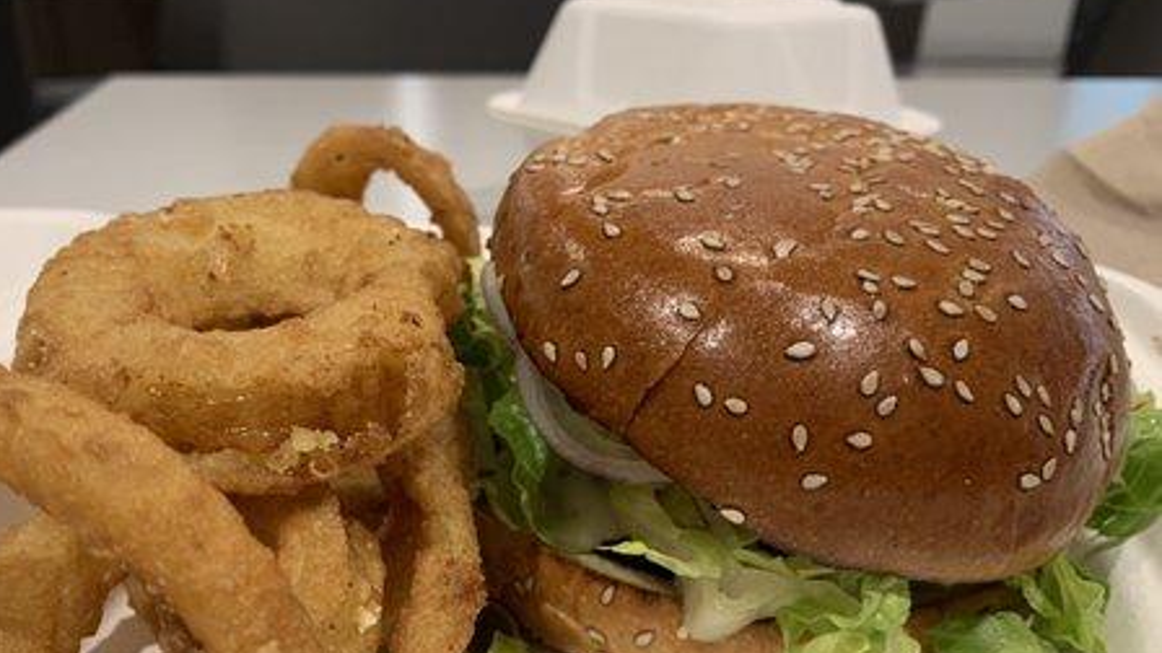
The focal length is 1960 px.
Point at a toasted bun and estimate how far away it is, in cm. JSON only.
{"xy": [823, 330], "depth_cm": 33.9}
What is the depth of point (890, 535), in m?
0.34
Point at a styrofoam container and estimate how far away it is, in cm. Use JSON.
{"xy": [706, 58], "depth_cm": 60.2}
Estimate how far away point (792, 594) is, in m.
0.36
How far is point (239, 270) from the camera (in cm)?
37.1
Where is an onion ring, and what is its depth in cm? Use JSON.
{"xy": [255, 332], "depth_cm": 33.4}
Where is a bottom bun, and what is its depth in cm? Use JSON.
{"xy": [654, 618], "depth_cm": 36.4}
